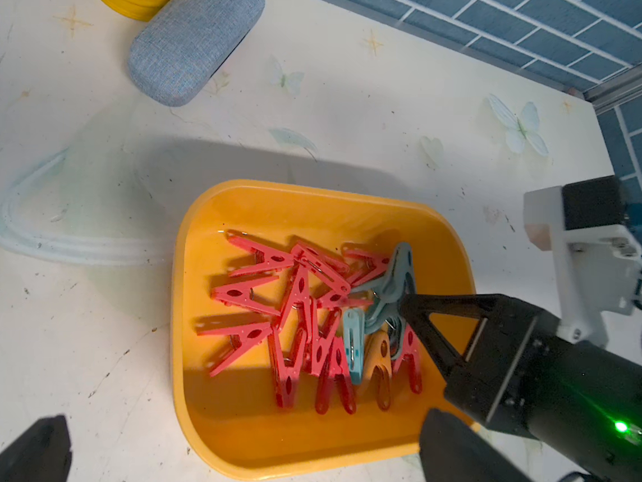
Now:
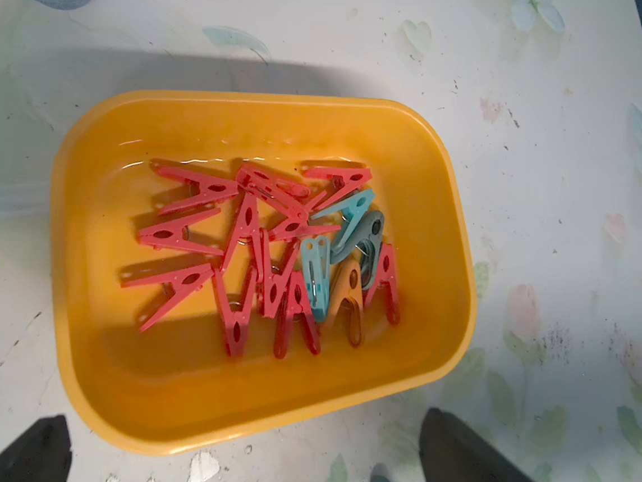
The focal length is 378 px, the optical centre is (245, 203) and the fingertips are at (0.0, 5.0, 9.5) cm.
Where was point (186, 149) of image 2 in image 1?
[255, 224]
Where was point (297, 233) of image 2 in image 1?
[339, 304]
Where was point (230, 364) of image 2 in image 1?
[281, 413]
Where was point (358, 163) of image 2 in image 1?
[388, 249]
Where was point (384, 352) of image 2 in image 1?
[407, 416]
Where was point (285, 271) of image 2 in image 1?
[328, 336]
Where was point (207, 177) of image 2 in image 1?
[270, 248]
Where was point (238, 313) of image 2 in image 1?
[290, 368]
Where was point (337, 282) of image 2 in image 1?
[370, 350]
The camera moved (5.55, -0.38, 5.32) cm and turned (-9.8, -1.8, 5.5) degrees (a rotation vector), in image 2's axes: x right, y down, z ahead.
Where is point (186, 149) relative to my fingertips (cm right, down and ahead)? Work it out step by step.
Same point in image 1: (255, 224)
Lens distortion: small
With the camera's turn undone = (255, 224) rotated by (9.8, 1.8, -5.5) degrees = (266, 158)
Disparity in x = 266 - 186 = 80 px
Pixels from centre = 266 - 245 = 21 px
Depth = (focal length * move right - pixels from centre * move ahead) / disparity = (378 * 5.55 - 21 * 5.32) / 80 = (2097.9 - 111.72) / 80 = 1986.18 / 80 = 24.8 cm
Right of the camera: about -3.9 cm
Down from the camera: about -3.3 cm
Offset = (right, down, depth) - fingertips = (-3.9, -3.3, 24.8) - (0.0, 5.0, 9.5) = (-3.9, -8.3, 15.3) cm
Is that point where the fingertips would close? no
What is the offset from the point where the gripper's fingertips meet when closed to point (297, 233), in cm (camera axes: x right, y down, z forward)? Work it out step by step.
Same point in image 1: (339, 304)
Lens distortion: small
With the camera's turn undone = (339, 304) rotated by (9.8, 1.8, -5.5) degrees = (355, 228)
Disparity in x = 355 - 297 = 58 px
Pixels from centre = 355 - 245 = 110 px
Depth = (focal length * move right - pixels from centre * move ahead) / disparity = (378 * 5.55 - 110 * 5.32) / 58 = (2097.9 - 585.2) / 58 = 1512.7 / 58 = 26.1 cm
Right of the camera = (x - centre x) * depth / focal length = (297 - 245) * 26.1 / 378 = 3.6 cm
Down from the camera = (y - centre y) * depth / focal length = (233 - 203) * 26.1 / 378 = 2.1 cm
Offset = (right, down, depth) - fingertips = (3.6, 2.1, 26.1) - (0.0, 5.0, 9.5) = (3.6, -2.9, 16.6) cm
Is that point where the fingertips would close? no
